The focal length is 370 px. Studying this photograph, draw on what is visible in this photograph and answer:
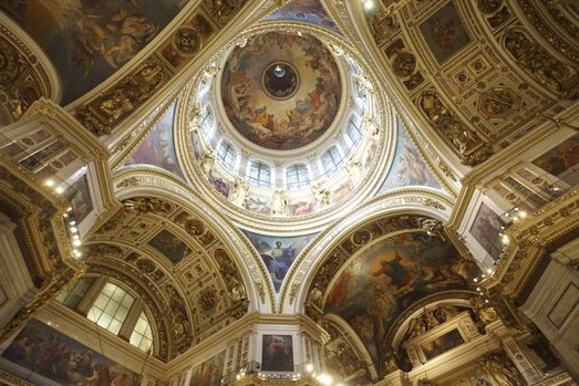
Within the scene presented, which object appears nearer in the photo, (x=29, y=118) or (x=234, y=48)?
(x=29, y=118)

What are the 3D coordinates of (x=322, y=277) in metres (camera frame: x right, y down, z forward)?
(1.41, 3.56, 15.73)

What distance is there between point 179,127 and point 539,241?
41.5 ft

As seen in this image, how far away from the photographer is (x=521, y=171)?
32.7 feet

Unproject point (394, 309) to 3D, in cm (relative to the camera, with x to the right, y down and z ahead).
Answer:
(491, 542, 1730)

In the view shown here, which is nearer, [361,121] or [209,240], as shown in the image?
[209,240]

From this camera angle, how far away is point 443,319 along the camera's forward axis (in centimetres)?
1646

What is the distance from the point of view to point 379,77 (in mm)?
13268

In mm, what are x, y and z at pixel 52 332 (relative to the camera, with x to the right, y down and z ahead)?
(-7806, 4598, 12287)

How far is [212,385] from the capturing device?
12.3 m

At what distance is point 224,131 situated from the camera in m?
20.3

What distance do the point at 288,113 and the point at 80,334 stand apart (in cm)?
1524

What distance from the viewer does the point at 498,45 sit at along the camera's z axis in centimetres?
1099

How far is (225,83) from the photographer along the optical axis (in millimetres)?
20399

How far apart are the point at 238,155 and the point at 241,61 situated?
532 centimetres

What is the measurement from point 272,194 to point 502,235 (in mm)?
11975

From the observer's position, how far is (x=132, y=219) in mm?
14320

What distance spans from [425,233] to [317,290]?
5.00 metres

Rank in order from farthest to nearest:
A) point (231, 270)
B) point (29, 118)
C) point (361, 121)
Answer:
point (361, 121) → point (231, 270) → point (29, 118)

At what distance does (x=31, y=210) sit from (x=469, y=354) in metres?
15.5

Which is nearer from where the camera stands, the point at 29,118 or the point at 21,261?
the point at 21,261

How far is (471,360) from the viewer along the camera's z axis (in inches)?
576

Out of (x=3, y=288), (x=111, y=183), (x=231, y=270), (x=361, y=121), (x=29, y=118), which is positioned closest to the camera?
(x=3, y=288)
